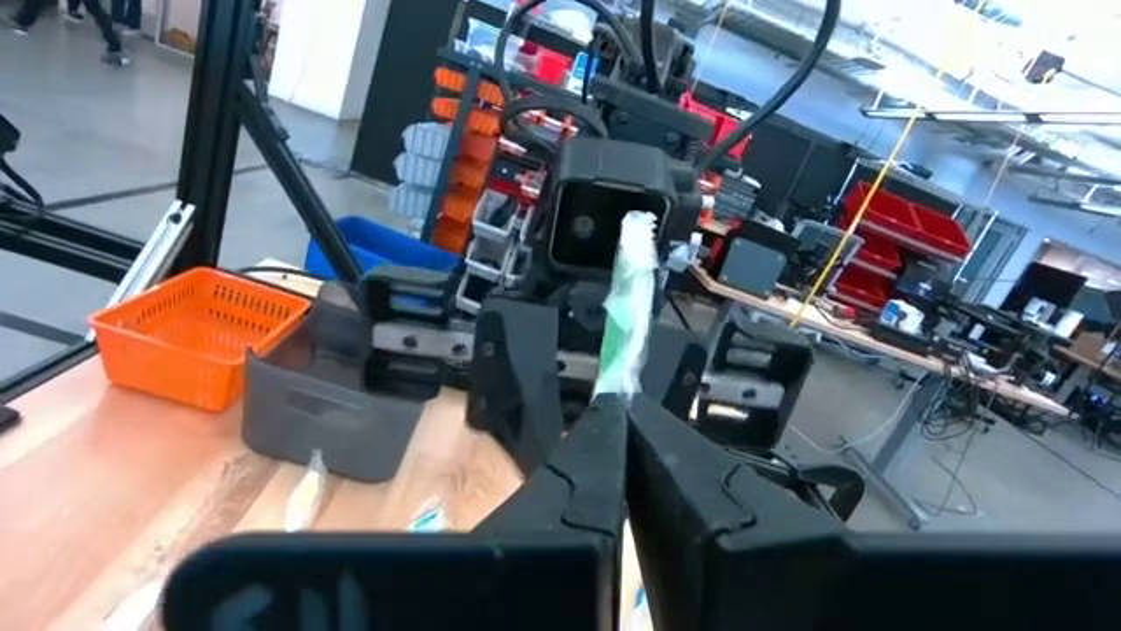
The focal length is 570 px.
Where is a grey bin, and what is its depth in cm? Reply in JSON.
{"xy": [312, 411], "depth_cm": 41.9}
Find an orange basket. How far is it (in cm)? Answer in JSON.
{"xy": [197, 361], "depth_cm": 43.1}
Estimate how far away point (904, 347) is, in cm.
238.2
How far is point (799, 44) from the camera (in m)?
4.700
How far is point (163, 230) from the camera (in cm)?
53.0
